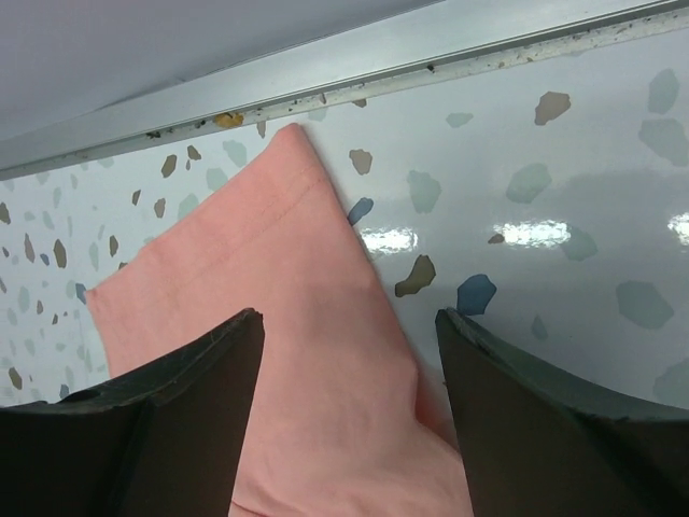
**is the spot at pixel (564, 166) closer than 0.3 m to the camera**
yes

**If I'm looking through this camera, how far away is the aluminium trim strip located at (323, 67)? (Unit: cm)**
approx. 17 cm

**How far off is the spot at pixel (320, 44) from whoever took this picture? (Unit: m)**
approx. 0.17 m

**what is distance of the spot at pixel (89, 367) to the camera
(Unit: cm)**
approx. 27 cm

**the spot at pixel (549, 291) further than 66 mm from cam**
yes

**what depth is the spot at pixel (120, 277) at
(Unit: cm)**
approx. 24 cm

